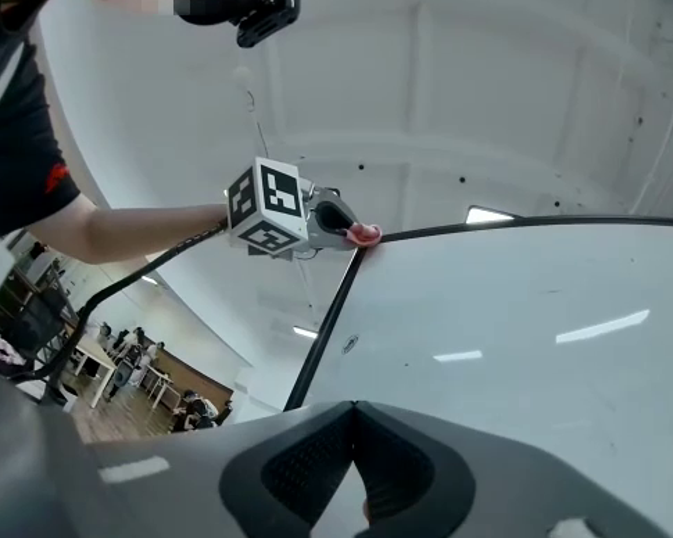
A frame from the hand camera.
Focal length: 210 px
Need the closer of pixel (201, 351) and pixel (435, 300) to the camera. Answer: Pixel (435, 300).
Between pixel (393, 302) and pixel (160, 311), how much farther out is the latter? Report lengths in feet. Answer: About 16.3 feet.
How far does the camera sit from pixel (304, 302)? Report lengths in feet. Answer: About 13.7 feet.
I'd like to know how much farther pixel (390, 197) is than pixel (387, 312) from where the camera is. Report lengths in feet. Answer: About 7.2 feet.
